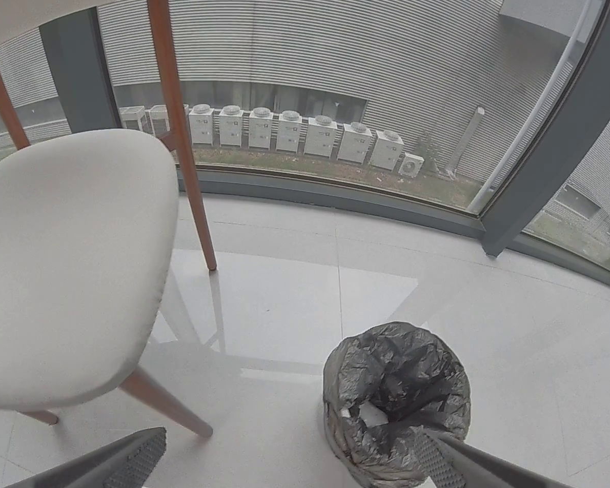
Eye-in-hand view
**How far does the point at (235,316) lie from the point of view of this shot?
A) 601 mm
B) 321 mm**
A

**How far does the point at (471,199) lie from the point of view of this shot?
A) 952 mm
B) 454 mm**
A

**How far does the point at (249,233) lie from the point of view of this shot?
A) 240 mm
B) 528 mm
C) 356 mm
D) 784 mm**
D

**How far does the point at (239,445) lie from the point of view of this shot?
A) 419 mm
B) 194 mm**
A

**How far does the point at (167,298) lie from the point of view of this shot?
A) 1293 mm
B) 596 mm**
B

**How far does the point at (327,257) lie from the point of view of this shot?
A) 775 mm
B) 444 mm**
A

